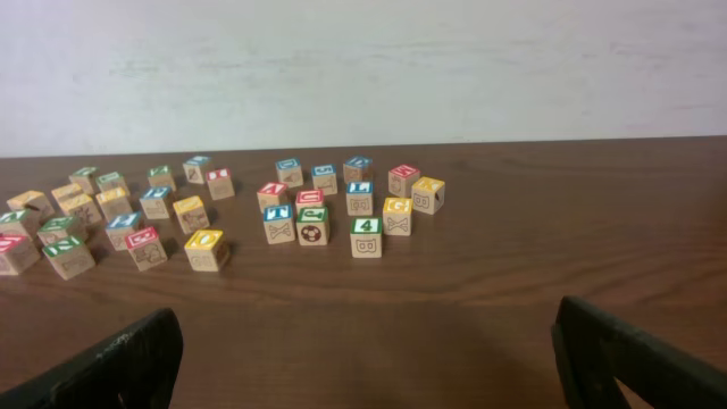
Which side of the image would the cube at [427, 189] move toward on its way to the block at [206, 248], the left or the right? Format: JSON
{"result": "left"}
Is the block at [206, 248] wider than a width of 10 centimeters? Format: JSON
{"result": false}
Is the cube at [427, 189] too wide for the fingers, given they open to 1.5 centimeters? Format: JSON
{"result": true}
